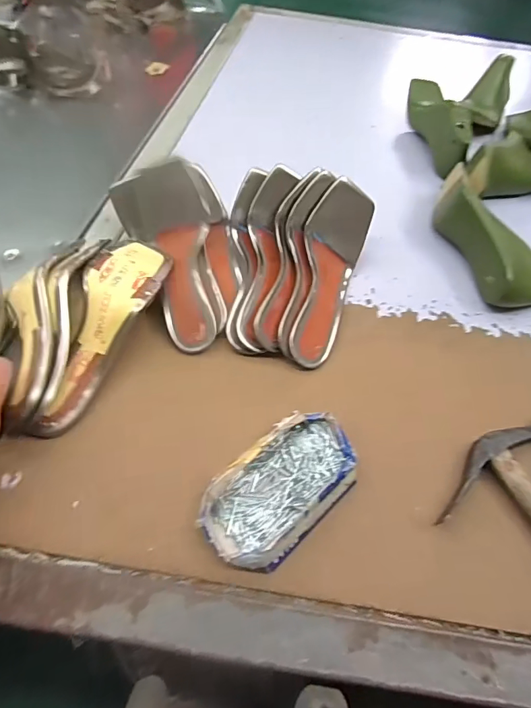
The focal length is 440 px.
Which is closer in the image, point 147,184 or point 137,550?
point 137,550

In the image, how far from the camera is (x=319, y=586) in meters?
0.352

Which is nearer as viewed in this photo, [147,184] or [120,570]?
[120,570]

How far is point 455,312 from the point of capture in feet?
1.596

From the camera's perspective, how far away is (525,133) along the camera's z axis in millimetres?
614

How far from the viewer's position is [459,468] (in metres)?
0.381

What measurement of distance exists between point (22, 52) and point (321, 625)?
0.944m

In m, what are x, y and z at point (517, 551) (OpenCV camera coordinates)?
(0.202, 0.156, 0.351)

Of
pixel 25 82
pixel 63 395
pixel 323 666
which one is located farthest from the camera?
pixel 25 82

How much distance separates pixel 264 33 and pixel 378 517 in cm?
95.8

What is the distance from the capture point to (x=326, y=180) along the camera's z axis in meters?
0.481

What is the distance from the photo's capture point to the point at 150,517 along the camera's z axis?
38.8 cm

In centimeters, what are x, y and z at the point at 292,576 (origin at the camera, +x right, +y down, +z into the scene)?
(2.3, 16.8, 35.7)

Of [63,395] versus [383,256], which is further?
[383,256]

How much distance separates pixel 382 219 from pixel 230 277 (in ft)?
0.783

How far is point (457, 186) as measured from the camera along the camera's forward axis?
50.8 centimetres

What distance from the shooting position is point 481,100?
681mm

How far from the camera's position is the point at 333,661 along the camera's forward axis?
1.071ft

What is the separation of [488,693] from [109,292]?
0.432 m

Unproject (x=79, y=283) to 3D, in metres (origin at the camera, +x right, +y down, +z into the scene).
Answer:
(-0.175, -0.070, 0.439)

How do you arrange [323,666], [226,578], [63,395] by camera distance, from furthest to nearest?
[63,395] → [226,578] → [323,666]

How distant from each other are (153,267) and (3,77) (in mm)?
557

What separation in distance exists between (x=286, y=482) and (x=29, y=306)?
0.277m
